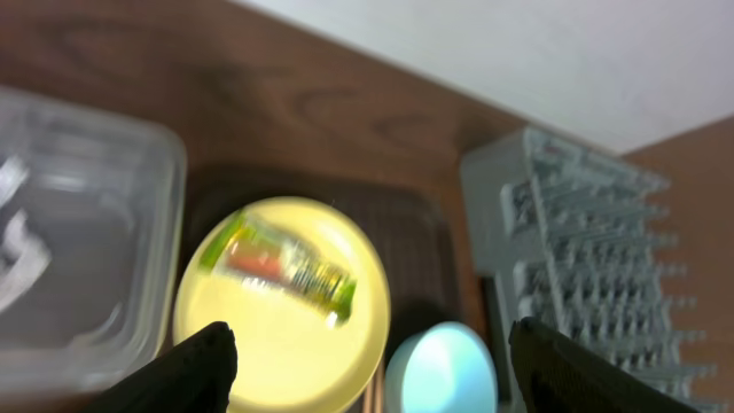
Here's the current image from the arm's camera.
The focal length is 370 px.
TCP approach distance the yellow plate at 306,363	16 cm.
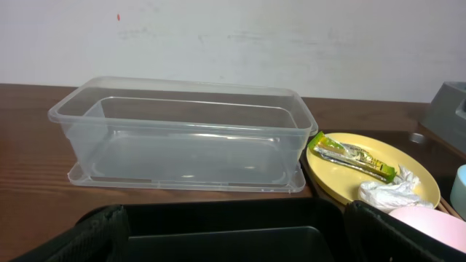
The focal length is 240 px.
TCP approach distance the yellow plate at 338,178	22 cm.
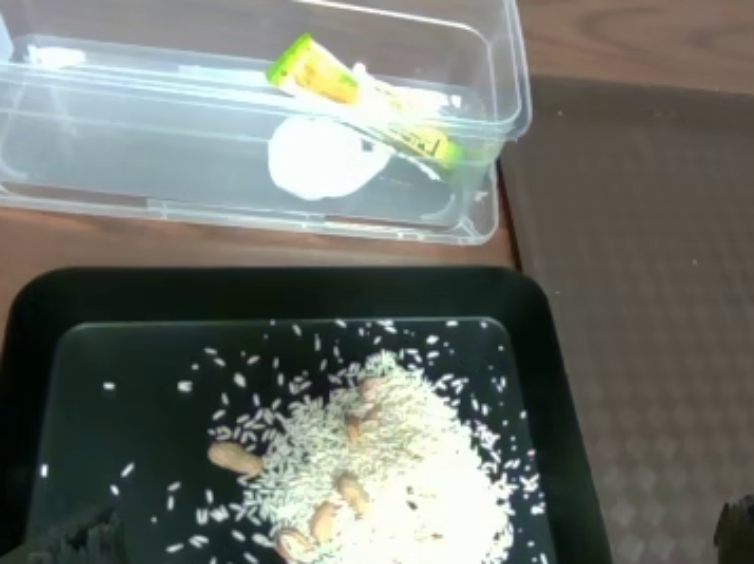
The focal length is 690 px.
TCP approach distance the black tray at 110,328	25 cm.
